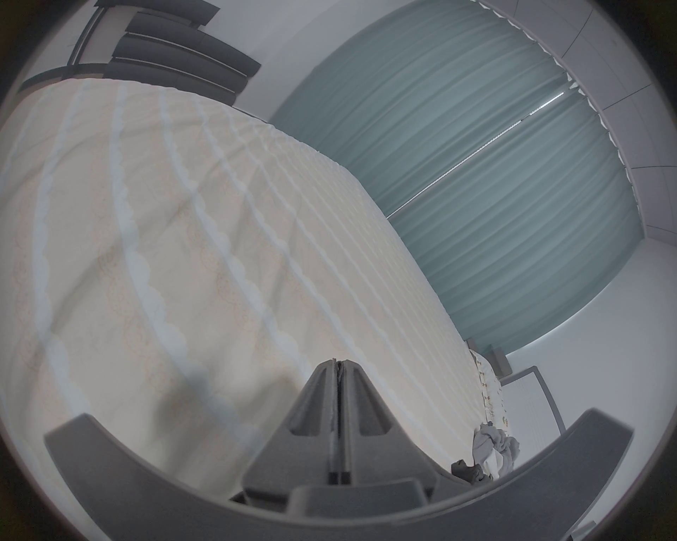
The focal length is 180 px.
Operator: What distance is point (504, 291) from the camera at? (Unit: centimetres)
Robot: 116.3 centimeters
Operator: What distance is point (405, 319) from the camera at? (Unit: centimetres)
Robot: 41.3 centimeters
Operator: What distance is point (299, 321) from the camera at? (Unit: centimetres)
Robot: 18.6 centimeters
Operator: What distance is point (170, 257) from the camera at? (Unit: centimetres)
Robot: 11.3 centimeters
Operator: What distance is point (485, 240) from the camera at? (Unit: centimetres)
Robot: 112.9 centimeters
Operator: What distance is point (432, 139) from the camera at? (Unit: centimetres)
Robot: 107.9 centimeters
